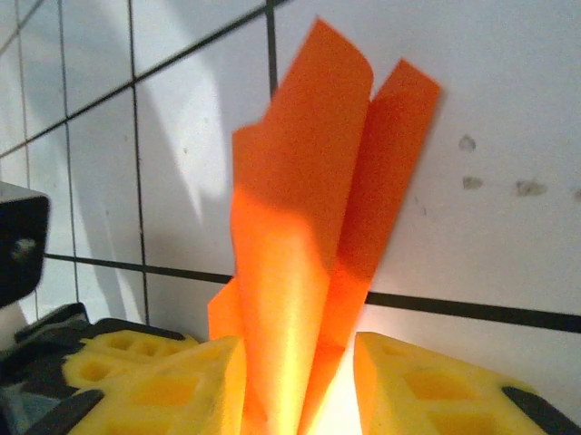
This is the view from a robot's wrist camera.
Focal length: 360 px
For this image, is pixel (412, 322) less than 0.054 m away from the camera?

No.

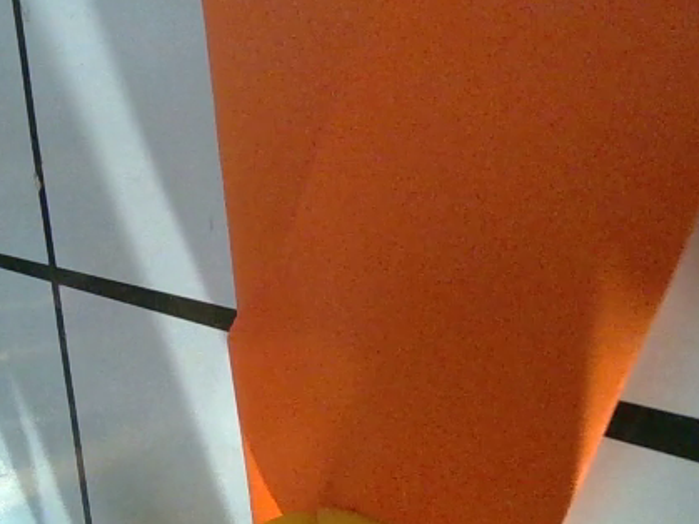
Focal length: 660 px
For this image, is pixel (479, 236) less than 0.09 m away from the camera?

Yes.

